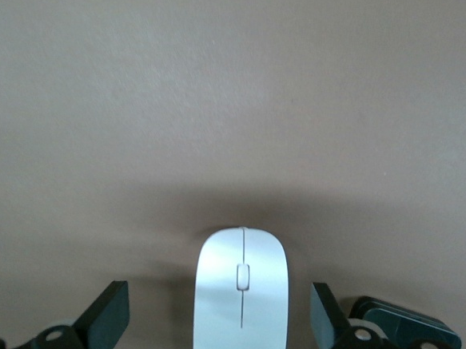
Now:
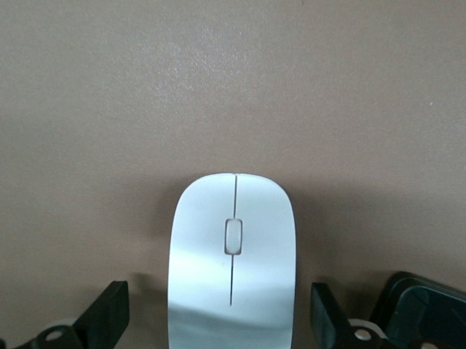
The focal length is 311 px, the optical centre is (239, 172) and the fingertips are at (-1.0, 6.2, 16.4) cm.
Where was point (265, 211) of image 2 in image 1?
[266, 258]
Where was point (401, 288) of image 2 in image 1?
[365, 309]
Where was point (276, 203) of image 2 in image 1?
[274, 252]
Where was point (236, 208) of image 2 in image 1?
[245, 256]
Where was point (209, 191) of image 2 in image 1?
[224, 243]
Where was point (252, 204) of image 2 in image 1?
[256, 253]
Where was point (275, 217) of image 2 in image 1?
[274, 262]
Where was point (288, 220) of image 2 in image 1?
[282, 265]
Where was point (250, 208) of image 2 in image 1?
[255, 256]
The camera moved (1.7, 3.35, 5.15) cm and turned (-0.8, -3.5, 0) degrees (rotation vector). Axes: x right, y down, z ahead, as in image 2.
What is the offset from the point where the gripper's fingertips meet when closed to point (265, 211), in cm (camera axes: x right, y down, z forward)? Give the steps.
In image 1: (266, 258)
Lens distortion: small
Corrected for the turn = (266, 258) rotated by (0.8, 3.5, 0) degrees = (285, 254)
Parallax in y = 254 - 211 = 43 px
Pixels from centre = 254 - 172 = 82 px
Depth = (focal length * move down - pixels from centre * move ahead) / parallax = (311 * 3.35 - 82 * 5.15) / 43 = (1041.85 - 422.3) / 43 = 619.55 / 43 = 14.4 cm
Right of the camera = (x - centre x) * depth / focal length = (265 - 239) * 14.4 / 311 = 1.2 cm
Down from the camera = (y - centre y) * depth / focal length = (211 - 172) * 14.4 / 311 = 1.8 cm
From the fingertips = (right, down, depth) - fingertips = (1.2, 1.8, 14.4) - (-1.0, 6.2, 16.4) = (2.2, -4.4, -2.0) cm
Between the fingers? no
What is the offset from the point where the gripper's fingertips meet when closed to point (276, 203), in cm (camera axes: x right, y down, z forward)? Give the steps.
In image 1: (274, 252)
Lens distortion: small
Corrected for the turn = (274, 252) rotated by (0.8, 3.5, 0) degrees = (293, 248)
Parallax in y = 248 - 203 = 45 px
Pixels from centre = 248 - 172 = 76 px
Depth = (focal length * move down - pixels from centre * move ahead) / parallax = (311 * 3.35 - 76 * 5.15) / 45 = (1041.85 - 391.4) / 45 = 650.45 / 45 = 14.5 cm
Right of the camera = (x - centre x) * depth / focal length = (276 - 239) * 14.5 / 311 = 1.7 cm
Down from the camera = (y - centre y) * depth / focal length = (203 - 172) * 14.5 / 311 = 1.4 cm
From the fingertips = (right, down, depth) - fingertips = (1.7, 1.4, 14.5) - (-1.0, 6.2, 16.4) = (2.7, -4.8, -1.9) cm
Between the fingers? no
